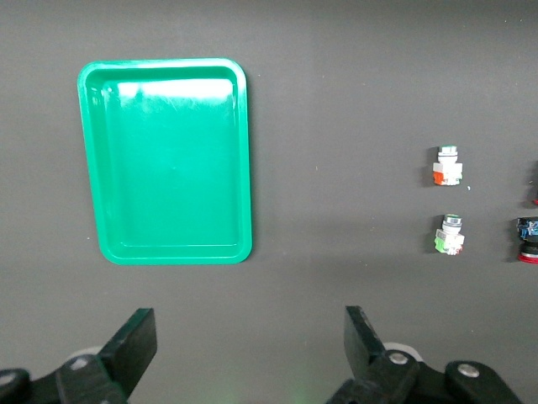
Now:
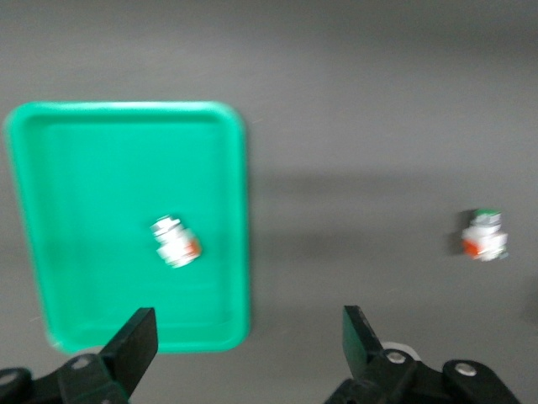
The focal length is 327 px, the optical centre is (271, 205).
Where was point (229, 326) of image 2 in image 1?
[238, 245]
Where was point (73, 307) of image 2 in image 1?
[117, 226]
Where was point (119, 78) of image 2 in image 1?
[156, 45]
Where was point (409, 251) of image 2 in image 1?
[387, 183]
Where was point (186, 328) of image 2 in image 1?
[203, 247]
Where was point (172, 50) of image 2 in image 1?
[195, 22]
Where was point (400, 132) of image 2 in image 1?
[373, 81]
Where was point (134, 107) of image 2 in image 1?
[167, 64]
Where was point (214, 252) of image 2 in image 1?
[226, 182]
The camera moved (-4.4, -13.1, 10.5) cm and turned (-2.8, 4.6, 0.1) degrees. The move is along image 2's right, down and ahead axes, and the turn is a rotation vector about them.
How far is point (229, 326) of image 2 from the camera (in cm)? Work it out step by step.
In image 1: (238, 245)
Lens distortion: small
With the camera's turn undone = (238, 245) rotated by (2.8, -4.6, -0.1) degrees = (211, 229)
Disparity in y = 229 - 326 = -97 px
Pixels from centre = 229 - 205 = 24 px
Depth = (focal length * move down - pixels from centre * move ahead) / disparity = (327 * (-13.1) - 24 * 10.5) / (-97) = (-4283.7 - 252) / (-97) = -4535.7 / (-97) = 46.8 cm
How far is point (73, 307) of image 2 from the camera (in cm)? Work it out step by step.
In image 1: (117, 226)
Lens distortion: small
With the camera's turn undone = (117, 226) rotated by (2.8, -4.6, -0.1) degrees = (84, 211)
Disparity in y = 211 - 307 = -96 px
Pixels from centre = 211 - 205 = 6 px
Depth = (focal length * move down - pixels from centre * move ahead) / disparity = (327 * (-13.1) - 6 * 10.5) / (-96) = (-4283.7 - 63) / (-96) = -4346.7 / (-96) = 45.3 cm
